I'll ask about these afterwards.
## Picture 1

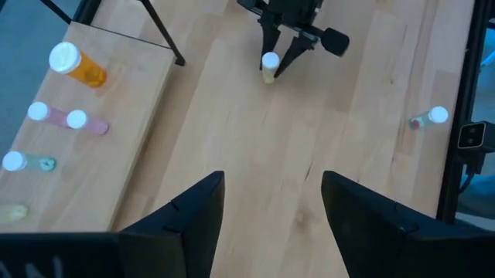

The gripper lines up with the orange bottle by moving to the left.
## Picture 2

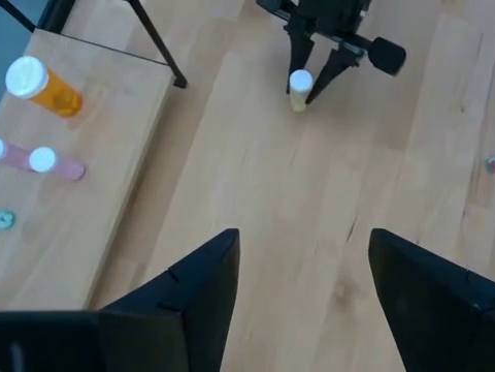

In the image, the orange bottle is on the left.
